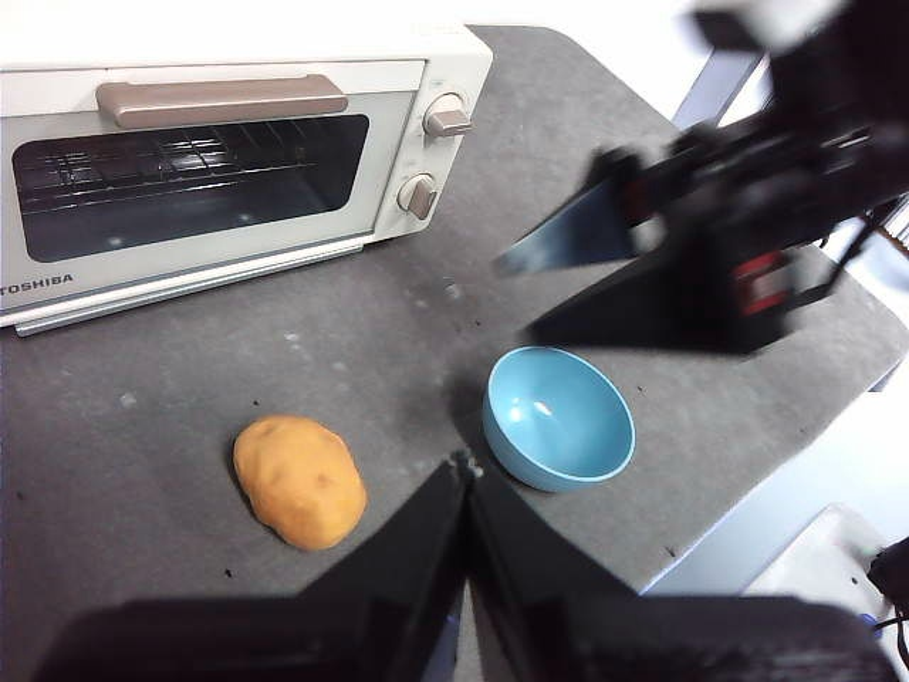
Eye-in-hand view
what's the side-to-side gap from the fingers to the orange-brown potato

Roughly 0.099 metres to the left.

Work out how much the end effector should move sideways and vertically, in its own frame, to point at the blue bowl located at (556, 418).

The in-plane displacement from the gripper axis to the blue bowl located at (556, 418) amounts to 0.075 metres to the right and 0.176 metres down.

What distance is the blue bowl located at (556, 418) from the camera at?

Roughly 0.536 metres.

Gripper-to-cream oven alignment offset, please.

The move is 0.161 metres to the left and 0.037 metres up.

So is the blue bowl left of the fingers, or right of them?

Right!

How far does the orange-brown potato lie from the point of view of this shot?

I'd say 0.377 metres.

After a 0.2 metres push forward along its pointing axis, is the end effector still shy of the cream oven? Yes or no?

Yes.

